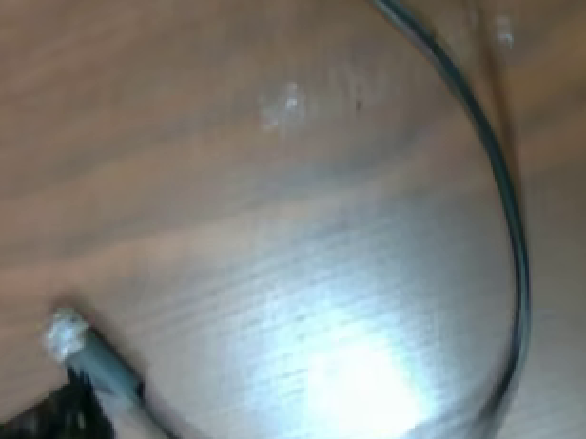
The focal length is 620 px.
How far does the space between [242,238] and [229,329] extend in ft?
0.116

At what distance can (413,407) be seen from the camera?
22.9cm

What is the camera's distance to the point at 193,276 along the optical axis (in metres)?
0.223

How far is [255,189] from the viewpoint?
0.209 m

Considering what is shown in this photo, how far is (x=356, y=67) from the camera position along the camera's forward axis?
0.191m

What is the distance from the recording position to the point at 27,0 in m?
0.200

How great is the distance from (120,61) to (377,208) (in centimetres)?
9.4

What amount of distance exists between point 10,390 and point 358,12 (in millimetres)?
187

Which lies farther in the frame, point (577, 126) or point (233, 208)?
point (233, 208)

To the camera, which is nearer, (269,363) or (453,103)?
(453,103)

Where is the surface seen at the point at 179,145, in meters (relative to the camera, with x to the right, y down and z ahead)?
(-0.036, -0.024, 0.208)

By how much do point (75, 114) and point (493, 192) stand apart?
13.8 centimetres

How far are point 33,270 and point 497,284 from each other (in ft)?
0.528

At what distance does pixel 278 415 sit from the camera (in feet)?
0.778

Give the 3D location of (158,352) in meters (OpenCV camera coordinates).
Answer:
(-0.047, 0.048, 0.235)

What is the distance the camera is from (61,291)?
23.2 centimetres

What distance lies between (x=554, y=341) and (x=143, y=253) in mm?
148

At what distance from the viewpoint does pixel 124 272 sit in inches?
8.91

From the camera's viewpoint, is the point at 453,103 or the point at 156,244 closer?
the point at 453,103

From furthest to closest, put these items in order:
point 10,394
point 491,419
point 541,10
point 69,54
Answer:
point 10,394, point 491,419, point 69,54, point 541,10

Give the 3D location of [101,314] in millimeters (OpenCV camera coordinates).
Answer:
(-66, 33, 233)

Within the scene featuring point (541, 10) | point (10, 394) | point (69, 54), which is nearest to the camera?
point (541, 10)

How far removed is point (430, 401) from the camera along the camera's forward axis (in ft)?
0.744
